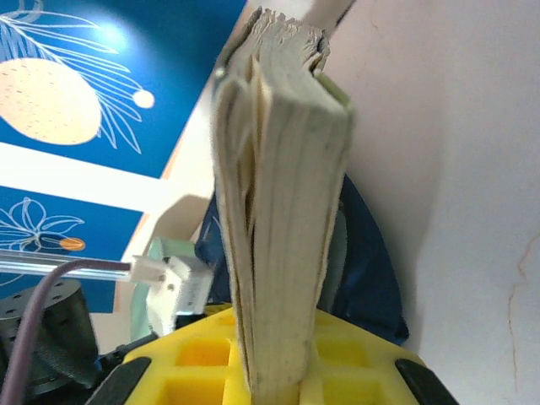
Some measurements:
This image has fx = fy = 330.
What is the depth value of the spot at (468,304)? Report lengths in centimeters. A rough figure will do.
27 centimeters
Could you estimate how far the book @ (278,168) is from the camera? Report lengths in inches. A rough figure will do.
2 inches
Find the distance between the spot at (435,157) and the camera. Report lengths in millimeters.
319 millimeters
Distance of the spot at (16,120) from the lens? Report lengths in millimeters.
571 millimeters
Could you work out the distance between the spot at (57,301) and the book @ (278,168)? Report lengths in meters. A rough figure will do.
0.24 meters
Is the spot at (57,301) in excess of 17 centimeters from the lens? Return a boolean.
True
